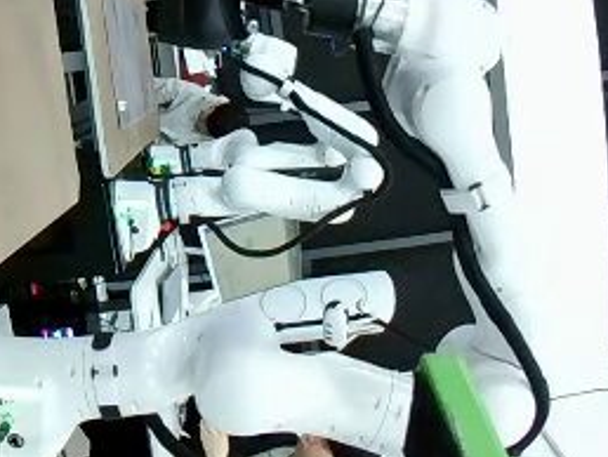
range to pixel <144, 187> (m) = 2.3
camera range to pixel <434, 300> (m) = 5.0
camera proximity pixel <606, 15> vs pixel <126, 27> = pixel <126, 27>
